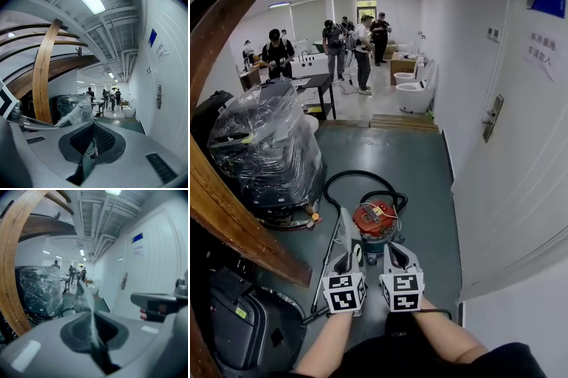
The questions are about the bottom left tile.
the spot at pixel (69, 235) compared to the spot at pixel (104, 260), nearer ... the spot at pixel (69, 235)
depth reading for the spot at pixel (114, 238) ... 137 centimeters
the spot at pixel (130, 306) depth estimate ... 75 centimeters
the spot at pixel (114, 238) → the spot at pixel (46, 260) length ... 492 centimeters
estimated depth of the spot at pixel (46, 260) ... 340 centimeters
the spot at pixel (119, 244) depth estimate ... 127 centimeters
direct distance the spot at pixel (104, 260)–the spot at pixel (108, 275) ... 114 centimeters
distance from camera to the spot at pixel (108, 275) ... 200 centimeters
